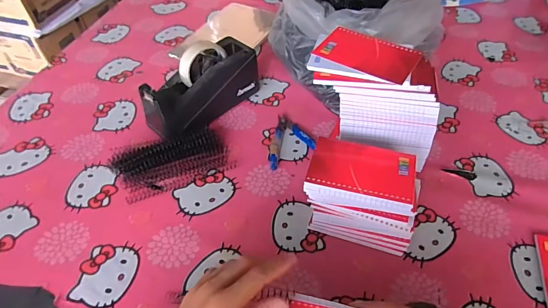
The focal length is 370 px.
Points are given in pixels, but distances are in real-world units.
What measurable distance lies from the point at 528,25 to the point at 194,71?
0.79m

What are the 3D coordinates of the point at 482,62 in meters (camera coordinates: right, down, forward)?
(0.447, -0.196, 0.748)

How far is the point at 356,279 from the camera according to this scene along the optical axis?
1.526ft

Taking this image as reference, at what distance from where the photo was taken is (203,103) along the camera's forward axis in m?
0.64

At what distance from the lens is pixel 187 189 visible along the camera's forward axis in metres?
0.58

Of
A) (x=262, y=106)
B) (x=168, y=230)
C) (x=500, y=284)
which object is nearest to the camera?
(x=500, y=284)

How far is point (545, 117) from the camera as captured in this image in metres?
0.63

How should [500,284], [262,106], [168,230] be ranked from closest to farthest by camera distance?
[500,284], [168,230], [262,106]

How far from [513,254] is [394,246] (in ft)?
0.53

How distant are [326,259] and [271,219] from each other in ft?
0.31

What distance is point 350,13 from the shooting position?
56.1 centimetres

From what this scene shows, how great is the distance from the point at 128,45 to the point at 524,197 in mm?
840

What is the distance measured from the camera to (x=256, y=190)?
56.4 cm

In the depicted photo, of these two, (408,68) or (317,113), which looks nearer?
(408,68)

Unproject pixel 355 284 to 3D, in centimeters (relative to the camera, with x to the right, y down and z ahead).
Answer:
(10.4, 16.4, 46.0)

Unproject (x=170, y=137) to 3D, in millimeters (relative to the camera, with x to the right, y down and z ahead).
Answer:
(-164, -26, 614)

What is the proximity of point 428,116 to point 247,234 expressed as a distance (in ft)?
0.96

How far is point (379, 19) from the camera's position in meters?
0.55

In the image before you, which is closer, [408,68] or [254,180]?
[408,68]

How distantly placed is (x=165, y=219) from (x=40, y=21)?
192.5 cm

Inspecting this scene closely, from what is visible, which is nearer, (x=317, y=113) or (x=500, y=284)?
(x=500, y=284)

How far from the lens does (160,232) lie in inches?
20.76

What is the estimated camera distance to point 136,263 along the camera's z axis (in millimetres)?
501
